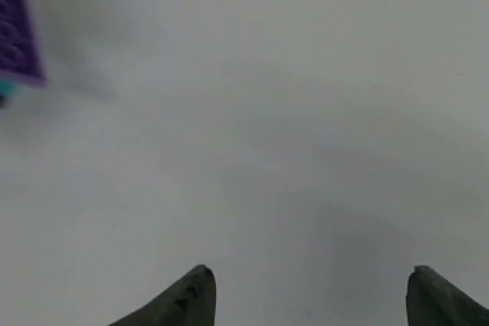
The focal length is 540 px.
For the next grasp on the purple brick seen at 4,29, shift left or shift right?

left

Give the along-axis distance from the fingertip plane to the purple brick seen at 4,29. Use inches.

7.1 in

